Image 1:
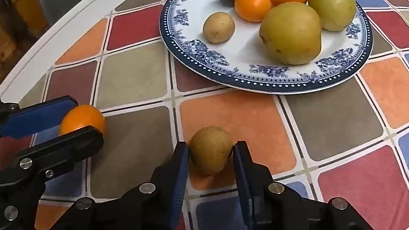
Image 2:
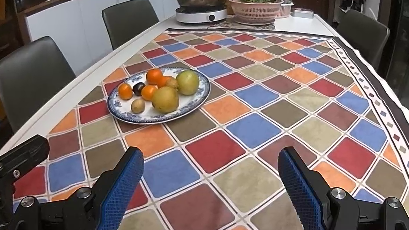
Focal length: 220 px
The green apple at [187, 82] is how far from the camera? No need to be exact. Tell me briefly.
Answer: Approximately 42 centimetres.
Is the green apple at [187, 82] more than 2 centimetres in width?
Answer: Yes.
